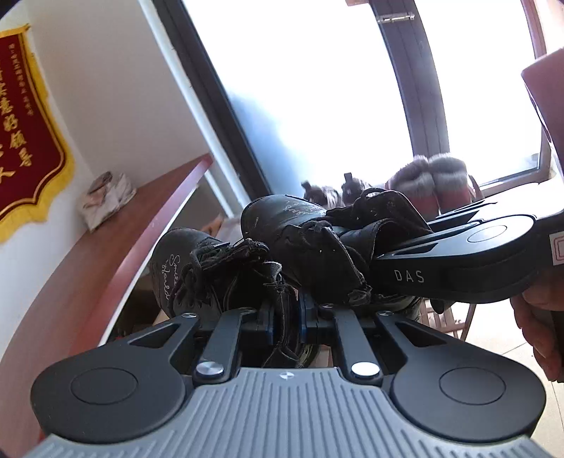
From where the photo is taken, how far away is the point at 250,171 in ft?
4.205

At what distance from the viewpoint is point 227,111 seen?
109.7 cm

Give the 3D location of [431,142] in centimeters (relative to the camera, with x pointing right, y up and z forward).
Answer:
(70.4, 44.0, 109.7)

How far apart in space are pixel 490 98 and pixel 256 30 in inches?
46.76

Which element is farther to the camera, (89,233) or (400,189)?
(89,233)

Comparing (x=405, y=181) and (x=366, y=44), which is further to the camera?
(x=366, y=44)

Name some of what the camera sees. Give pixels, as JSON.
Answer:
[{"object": "scuffed black leather boot", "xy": [197, 278]}]

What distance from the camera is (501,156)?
3.566ft

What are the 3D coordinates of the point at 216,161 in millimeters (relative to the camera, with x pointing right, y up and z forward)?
(-319, 324, 1138)

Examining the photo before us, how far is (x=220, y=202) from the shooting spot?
118.5cm

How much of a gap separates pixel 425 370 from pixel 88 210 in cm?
139.1

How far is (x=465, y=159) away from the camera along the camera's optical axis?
1.138m

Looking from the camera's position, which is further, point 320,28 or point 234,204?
point 234,204

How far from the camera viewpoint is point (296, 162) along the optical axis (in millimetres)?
1288

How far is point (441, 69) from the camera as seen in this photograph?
882 mm

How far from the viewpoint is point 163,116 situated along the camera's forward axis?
1.001m

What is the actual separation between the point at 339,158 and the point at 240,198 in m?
0.531

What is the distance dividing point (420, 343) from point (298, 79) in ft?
3.924
